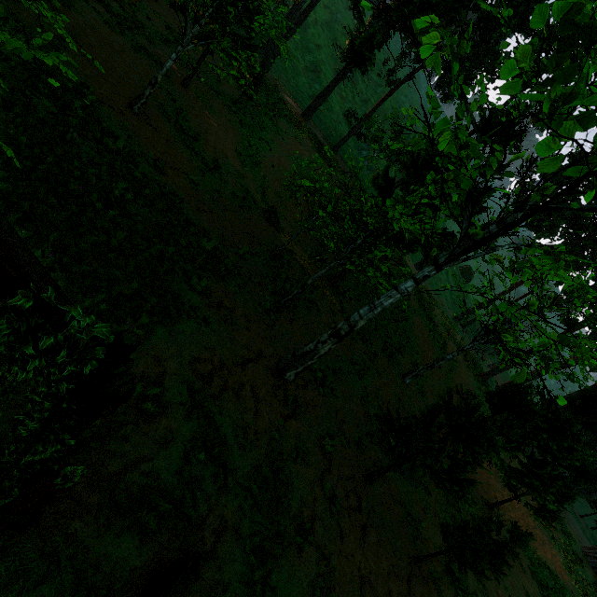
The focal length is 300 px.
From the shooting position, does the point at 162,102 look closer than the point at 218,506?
No

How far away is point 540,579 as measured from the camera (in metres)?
17.7

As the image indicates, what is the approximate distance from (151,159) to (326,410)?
39.4 feet

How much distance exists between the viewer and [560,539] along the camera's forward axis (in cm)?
2209

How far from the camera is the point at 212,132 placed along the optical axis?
59.4ft

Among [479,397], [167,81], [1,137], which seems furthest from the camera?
[479,397]

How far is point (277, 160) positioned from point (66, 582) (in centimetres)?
2358

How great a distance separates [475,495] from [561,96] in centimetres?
2189

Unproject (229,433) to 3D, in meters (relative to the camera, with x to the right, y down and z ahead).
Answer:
(-1.72, 3.33, 7.38)

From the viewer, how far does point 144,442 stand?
5633 mm

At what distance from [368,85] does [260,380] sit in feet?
214

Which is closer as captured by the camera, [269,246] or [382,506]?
[382,506]

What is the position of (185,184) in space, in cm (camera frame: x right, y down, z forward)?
(-508, -512, 1337)

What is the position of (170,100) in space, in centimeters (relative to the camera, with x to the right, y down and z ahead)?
(-692, -1070, 1611)

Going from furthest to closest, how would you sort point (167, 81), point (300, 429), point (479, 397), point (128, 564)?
point (479, 397) → point (167, 81) → point (300, 429) → point (128, 564)

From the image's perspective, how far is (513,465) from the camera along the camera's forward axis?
82.8ft

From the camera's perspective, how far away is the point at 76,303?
592 cm

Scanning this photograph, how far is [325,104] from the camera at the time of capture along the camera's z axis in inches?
1655

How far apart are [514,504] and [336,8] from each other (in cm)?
7634

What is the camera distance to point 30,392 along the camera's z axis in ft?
7.48

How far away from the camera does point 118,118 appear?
11.3m

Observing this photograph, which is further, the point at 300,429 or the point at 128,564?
the point at 300,429

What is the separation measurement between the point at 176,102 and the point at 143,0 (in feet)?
35.3
